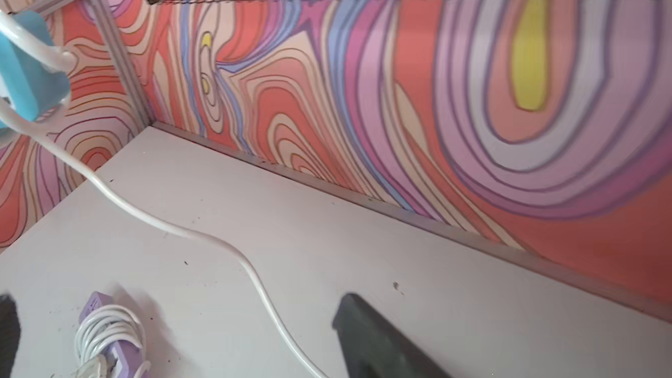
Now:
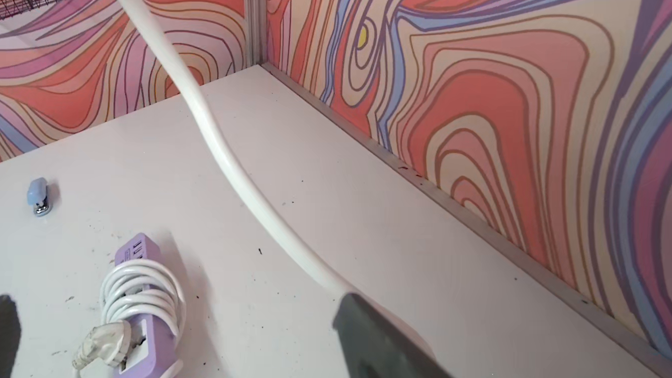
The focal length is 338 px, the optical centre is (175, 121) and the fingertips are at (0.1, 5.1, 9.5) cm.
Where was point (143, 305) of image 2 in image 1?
[109, 337]
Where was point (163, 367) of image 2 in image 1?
[135, 368]
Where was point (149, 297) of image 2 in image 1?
[112, 329]
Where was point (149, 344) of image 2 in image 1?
[121, 360]
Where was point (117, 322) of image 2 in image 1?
[94, 358]
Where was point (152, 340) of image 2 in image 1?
[122, 356]
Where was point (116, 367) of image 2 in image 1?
out of view
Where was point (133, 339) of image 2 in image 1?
[108, 365]
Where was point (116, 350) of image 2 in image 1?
[98, 375]
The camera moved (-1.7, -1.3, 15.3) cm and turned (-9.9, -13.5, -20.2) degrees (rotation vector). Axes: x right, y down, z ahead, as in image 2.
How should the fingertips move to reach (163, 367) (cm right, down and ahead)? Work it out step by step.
Match in image 1: (135, 368)
Lens distortion: small
Corrected for the turn = (135, 368) rotated by (9.9, 13.5, 20.2) degrees = (150, 272)
Disparity in y = 272 - 367 = -95 px
Pixels from centre = 272 - 121 = 151 px
Depth = (focal length · move down - pixels from centre · move ahead) / disparity = (338 · (-1.3) - 151 · 15.3) / (-95) = (-439.4 - 2310.3) / (-95) = -2749.7 / (-95) = 28.9 cm
Right of the camera ≈ -0.9 cm
Down from the camera ≈ 19.6 cm
From the fingertips = (right, down, depth) - fingertips = (-0.9, 19.6, 28.9) - (0.1, 5.1, 9.5) = (-1.0, 14.5, 19.4) cm
Between the fingers? no
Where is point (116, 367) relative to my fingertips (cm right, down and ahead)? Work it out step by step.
Match in image 1: out of view, so can't triangulate
Depth by eye ≈ 30.1 cm
Right of the camera ≈ -5.2 cm
Down from the camera ≈ 20.4 cm
From the fingertips = (right, down, depth) - fingertips = (-5.2, 20.4, 30.1) - (0.1, 5.1, 9.5) = (-5.3, 15.3, 20.6) cm
Between the fingers? no
